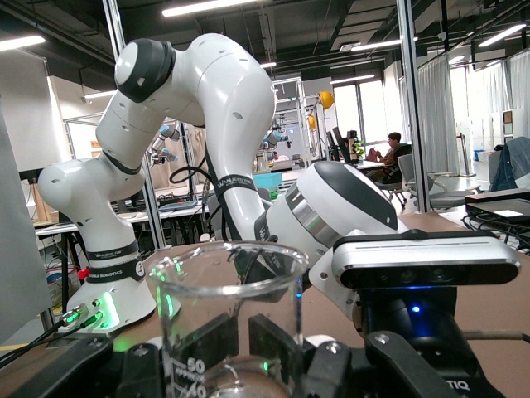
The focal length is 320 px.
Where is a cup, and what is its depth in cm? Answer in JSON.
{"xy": [228, 298], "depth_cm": 9.7}
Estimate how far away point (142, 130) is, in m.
0.618
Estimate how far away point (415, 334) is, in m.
0.179
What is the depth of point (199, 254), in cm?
12.4
